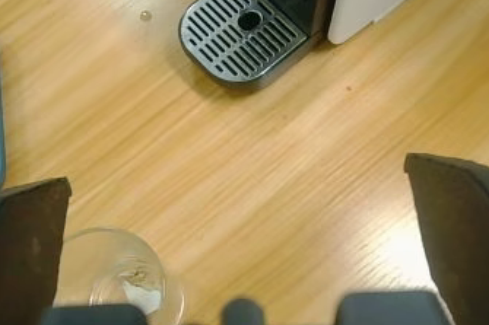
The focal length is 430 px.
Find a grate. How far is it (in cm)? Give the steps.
Location: (232, 29)
Endpoints: (204, 66), (269, 1)
Size in the image = √((269 - 204)² + (66 - 1)²) = 92 px
Physical size ≈ 7.4 cm
Distance from the camera = focal length × physical size / size in the image = 430 × 7.4 / 92 = 34.6 cm
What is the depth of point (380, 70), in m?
0.345
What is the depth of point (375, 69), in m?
0.346
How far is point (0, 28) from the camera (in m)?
0.368
